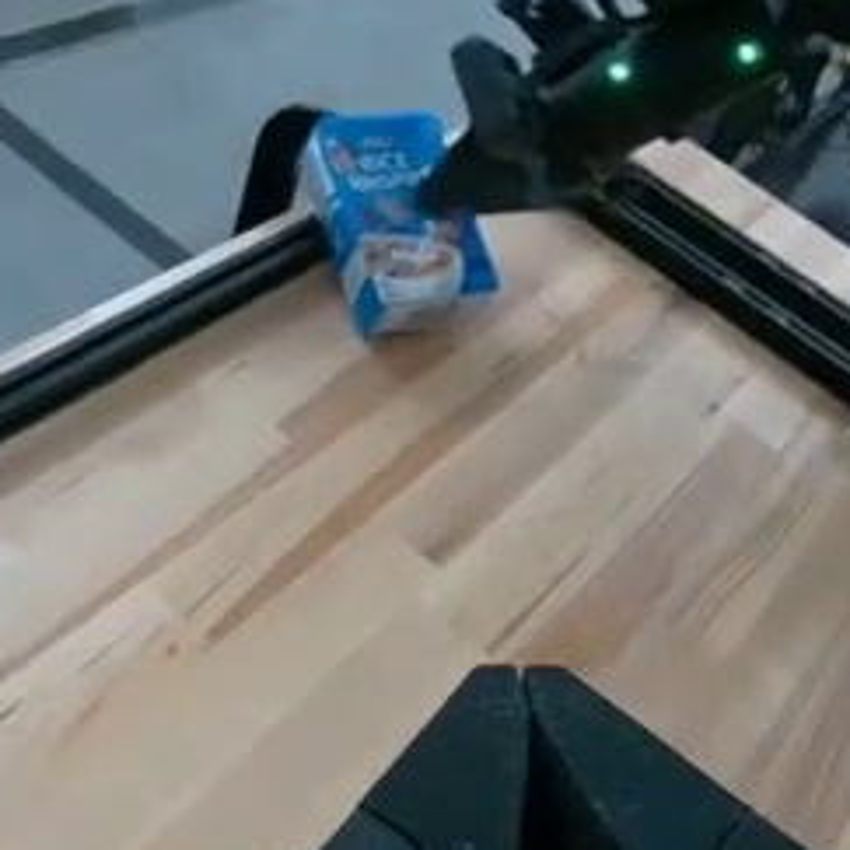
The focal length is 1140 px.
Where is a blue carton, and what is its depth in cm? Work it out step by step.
Position in the image: (414, 267)
Edge pixels: (358, 118), (434, 324)
Size in pixels = sqrt((434 - 358)^2 + (324 - 118)^2) = 220 px
True size: about 12.9 cm
Distance = focal length * true size / size in pixels = 1140 * 12.9 / 220 = 66.8 cm
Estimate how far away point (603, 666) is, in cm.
55.2
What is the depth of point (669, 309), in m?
0.761
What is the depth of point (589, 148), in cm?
58.4
